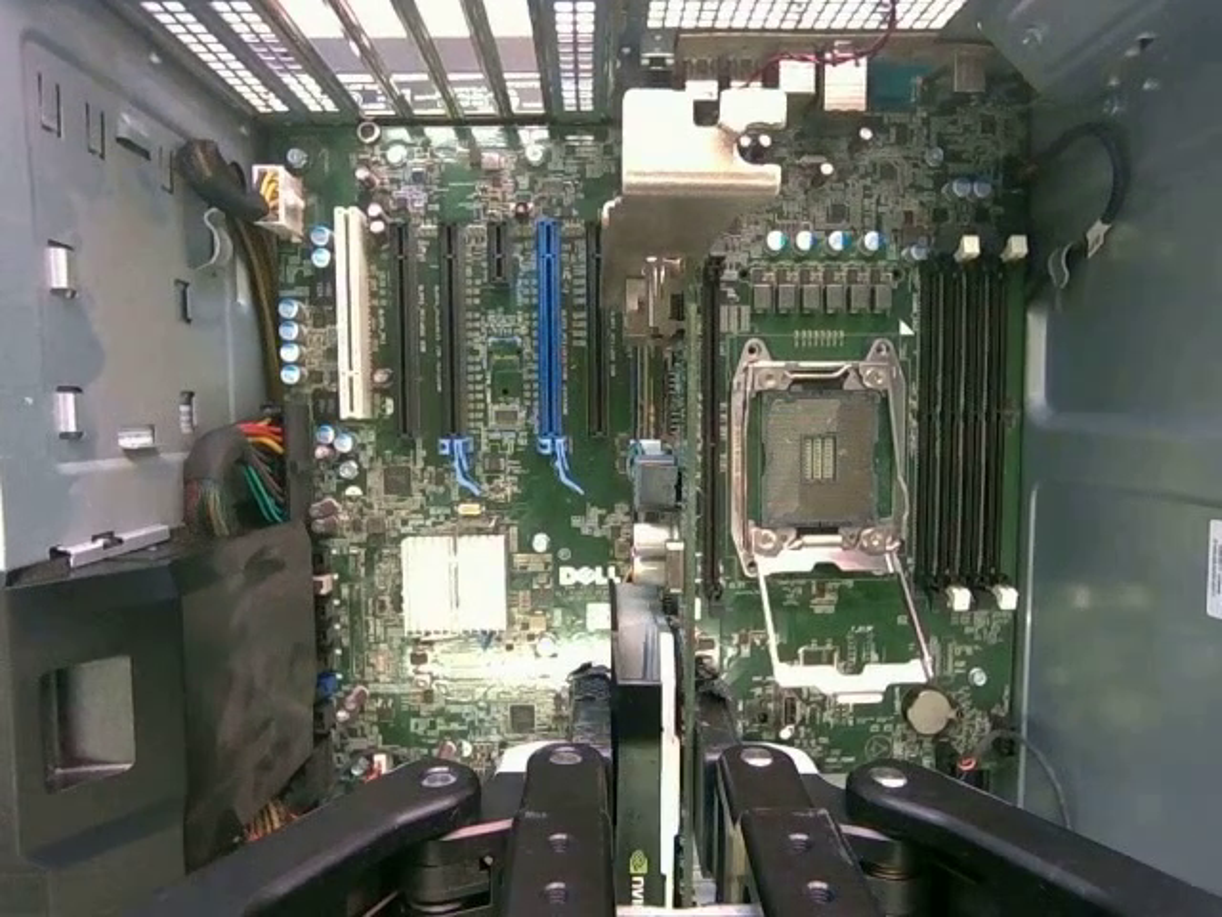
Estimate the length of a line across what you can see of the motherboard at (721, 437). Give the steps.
True size ≈ 30.4 cm
Opposite edges: (316, 464), (1016, 419)
Size in pixels = √((1016 − 316)² + (464 − 419)²) = 701 px
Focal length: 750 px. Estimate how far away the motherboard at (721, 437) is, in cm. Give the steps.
Distance = focal length × true size ÷ size in pixels = 750 × 30.4 ÷ 701 = 32.5 cm
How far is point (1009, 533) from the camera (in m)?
0.331
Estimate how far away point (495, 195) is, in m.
0.317
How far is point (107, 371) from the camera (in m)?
0.219
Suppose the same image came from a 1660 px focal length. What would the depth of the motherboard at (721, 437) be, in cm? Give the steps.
Distance = focal length × true size ÷ size in pixels = 1660 × 30.4 ÷ 701 = 72.0 cm
